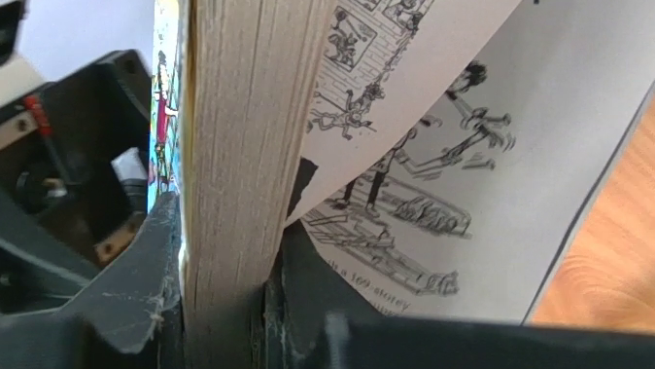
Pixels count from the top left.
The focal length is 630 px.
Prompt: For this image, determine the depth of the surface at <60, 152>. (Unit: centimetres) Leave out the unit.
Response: 28.7

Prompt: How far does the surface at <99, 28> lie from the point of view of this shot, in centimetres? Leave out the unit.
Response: 70.2

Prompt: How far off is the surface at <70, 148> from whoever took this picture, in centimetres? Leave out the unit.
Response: 29.0

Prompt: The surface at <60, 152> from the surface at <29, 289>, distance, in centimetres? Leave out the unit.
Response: 6.7

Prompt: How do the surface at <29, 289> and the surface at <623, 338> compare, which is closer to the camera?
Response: surface at <623, 338>

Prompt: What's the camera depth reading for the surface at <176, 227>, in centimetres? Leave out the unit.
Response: 11.8

